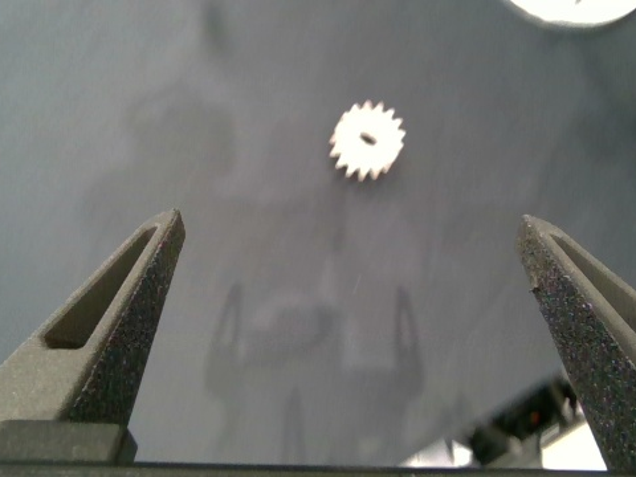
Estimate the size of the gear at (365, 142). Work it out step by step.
Physical span ≈ 4.7 cm
Endpoints: (346, 175), (384, 111)
Span in pixels = √((384 − 346)² + (175 − 111)²) = 74 px
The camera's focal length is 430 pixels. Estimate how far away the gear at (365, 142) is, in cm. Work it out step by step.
Distance from the camera = focal length × physical span ÷ span in pixels = 430 × 4.7 ÷ 74 = 27.3 cm
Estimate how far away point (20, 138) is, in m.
0.272
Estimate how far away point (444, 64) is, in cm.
30.4
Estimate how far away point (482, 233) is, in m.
0.288
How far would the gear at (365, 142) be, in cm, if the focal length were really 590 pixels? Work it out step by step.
Distance from the camera = focal length × physical span ÷ span in pixels = 590 × 4.7 ÷ 74 = 37.5 cm
